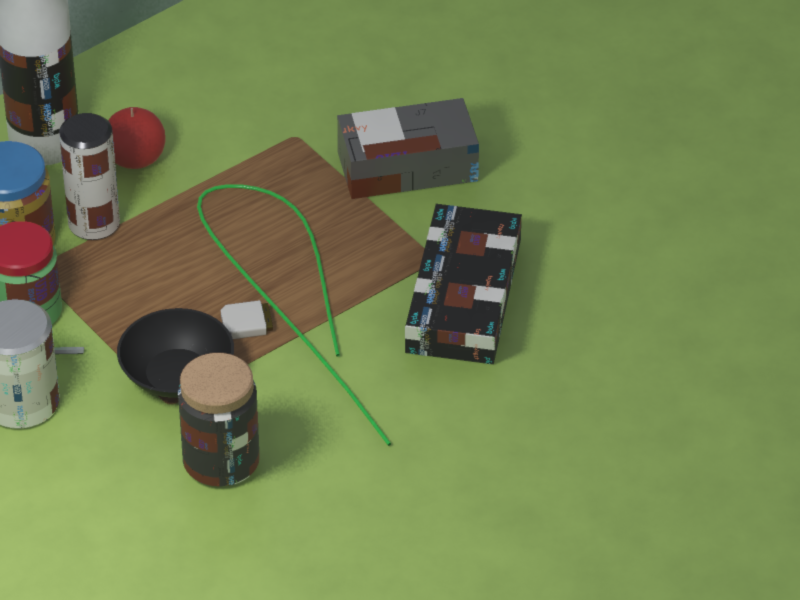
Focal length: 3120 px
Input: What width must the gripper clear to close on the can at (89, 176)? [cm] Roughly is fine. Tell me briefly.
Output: Edge to edge, the can at (89, 176) spans 5 cm.
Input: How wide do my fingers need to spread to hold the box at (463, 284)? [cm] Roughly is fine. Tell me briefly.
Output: The width of the box at (463, 284) is 9 cm.
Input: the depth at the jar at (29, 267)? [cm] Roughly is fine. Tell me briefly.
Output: The jar at (29, 267) has a depth from the camera of 304 cm.
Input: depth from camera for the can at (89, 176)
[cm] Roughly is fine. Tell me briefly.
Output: Looking through the camera, the can at (89, 176) is about 313 cm away.
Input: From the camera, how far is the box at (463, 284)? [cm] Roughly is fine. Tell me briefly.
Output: The box at (463, 284) is at a depth of 310 cm.
